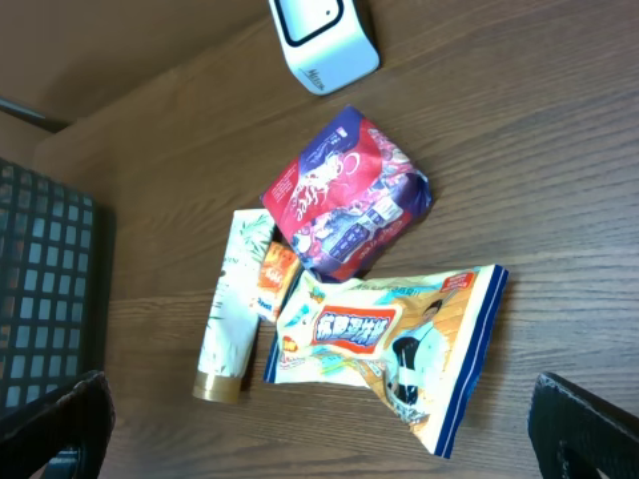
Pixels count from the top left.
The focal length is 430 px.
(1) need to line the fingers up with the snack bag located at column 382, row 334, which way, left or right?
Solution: From what I can see, right.
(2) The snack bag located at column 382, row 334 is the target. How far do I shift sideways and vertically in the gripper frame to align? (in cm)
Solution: The in-plane displacement from the gripper axis to the snack bag located at column 382, row 334 amounts to 4.8 cm to the right and 13.4 cm down.
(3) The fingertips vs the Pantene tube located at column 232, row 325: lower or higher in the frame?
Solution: In the frame, the fingertips appear lower than the Pantene tube located at column 232, row 325.
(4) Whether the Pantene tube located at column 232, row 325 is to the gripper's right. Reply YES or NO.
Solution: NO
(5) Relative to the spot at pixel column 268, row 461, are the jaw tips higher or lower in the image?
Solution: In the image, the jaw tips appear higher than the spot at pixel column 268, row 461.
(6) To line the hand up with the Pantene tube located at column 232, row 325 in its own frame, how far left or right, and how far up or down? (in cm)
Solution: Go 9.2 cm to the left and 19.9 cm down.
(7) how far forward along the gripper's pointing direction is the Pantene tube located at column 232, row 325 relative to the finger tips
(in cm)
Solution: Estimated 30.0 cm.
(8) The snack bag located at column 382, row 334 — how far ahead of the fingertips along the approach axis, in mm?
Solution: Close to 199 mm.
